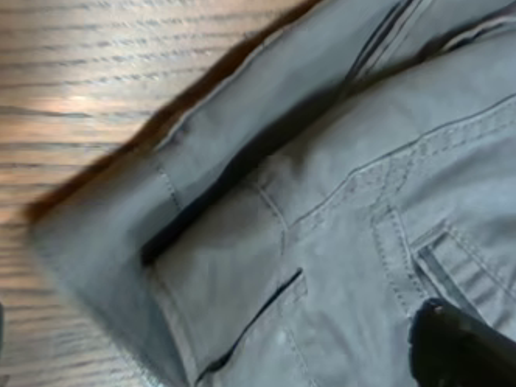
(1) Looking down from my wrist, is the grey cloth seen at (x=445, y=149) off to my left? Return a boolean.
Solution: false
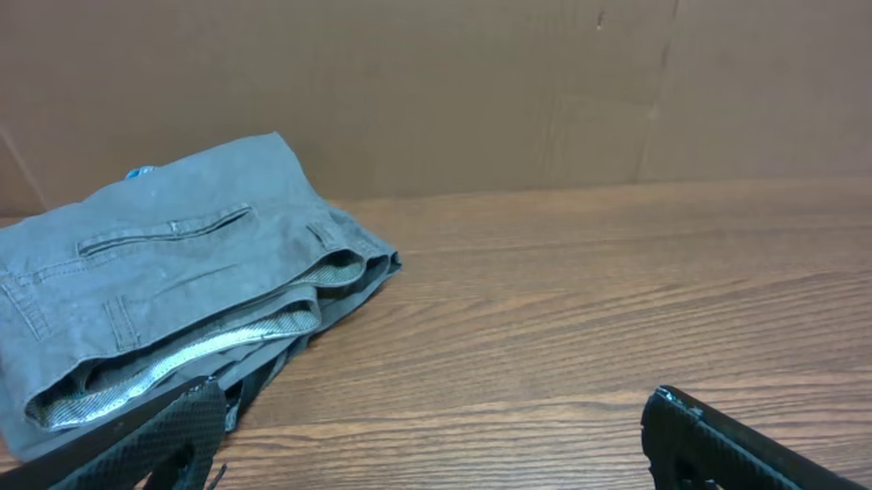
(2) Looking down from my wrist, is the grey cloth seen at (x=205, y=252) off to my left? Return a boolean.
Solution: true
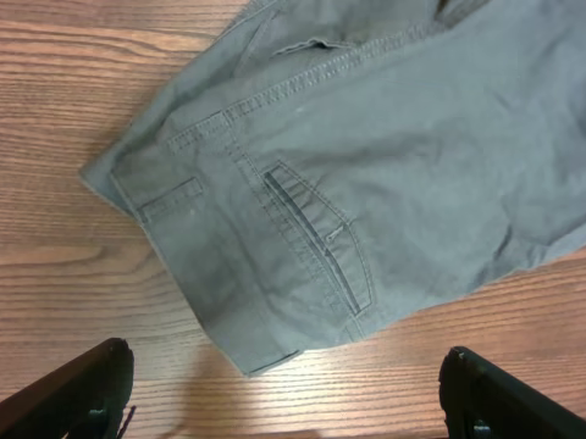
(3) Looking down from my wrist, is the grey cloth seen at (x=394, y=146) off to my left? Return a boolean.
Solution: false
